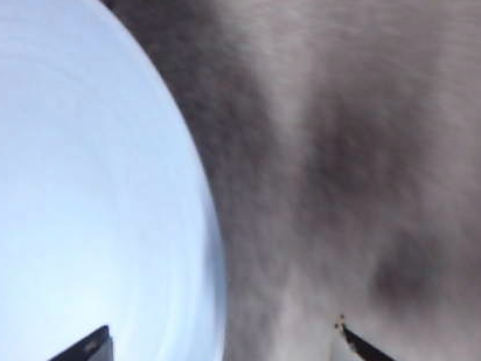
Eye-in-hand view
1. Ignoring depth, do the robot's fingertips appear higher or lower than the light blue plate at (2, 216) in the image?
Lower
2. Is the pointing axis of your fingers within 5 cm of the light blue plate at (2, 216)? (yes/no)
No
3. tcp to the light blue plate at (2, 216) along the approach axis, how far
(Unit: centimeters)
6.8 cm
